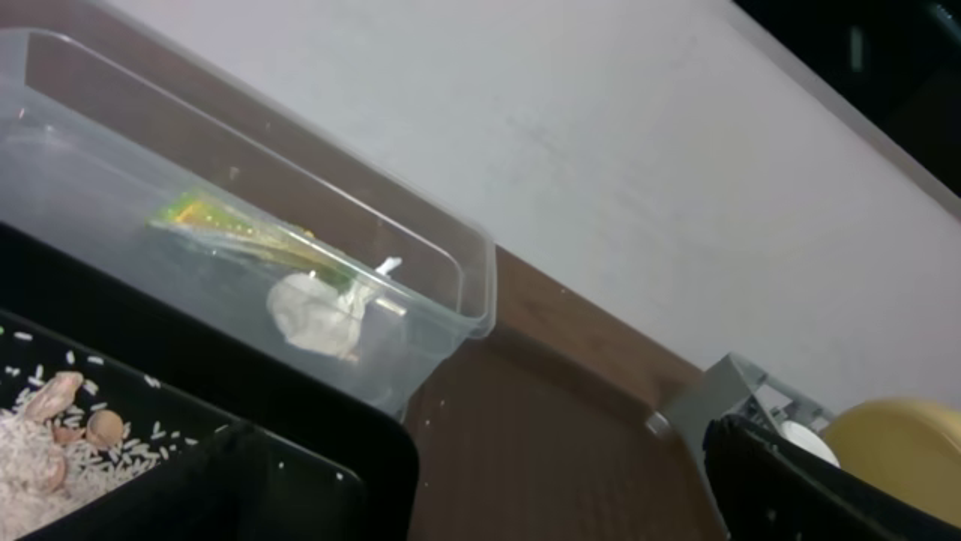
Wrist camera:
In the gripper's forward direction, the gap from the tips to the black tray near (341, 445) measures 0.127m.
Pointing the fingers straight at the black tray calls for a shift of 0.078m to the left and 0.131m down.
